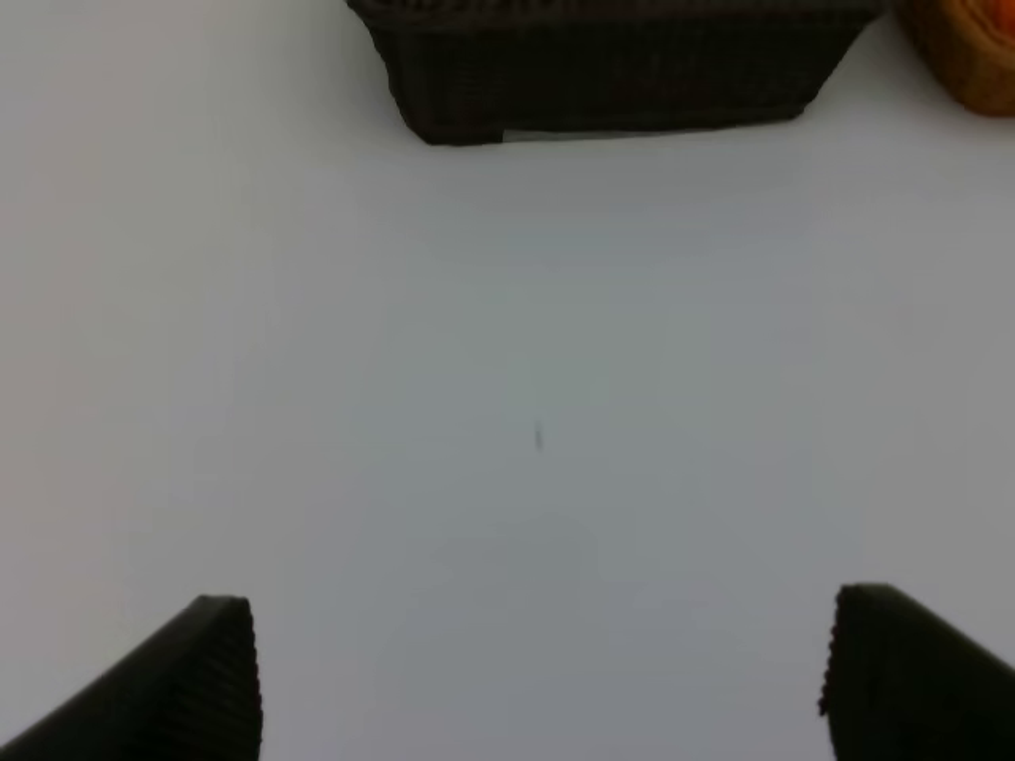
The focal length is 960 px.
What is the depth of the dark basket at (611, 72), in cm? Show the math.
True size ≈ 24.4 cm
Opposite edges: (387, 72), (830, 72)
Apparent size = 830 - 387 = 443 px
Depth = focal length * true size / apparent size = 960 * 24.4 / 443 = 52.9 cm
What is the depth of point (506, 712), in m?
0.377
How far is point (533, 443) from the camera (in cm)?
44.8
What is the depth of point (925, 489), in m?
0.445
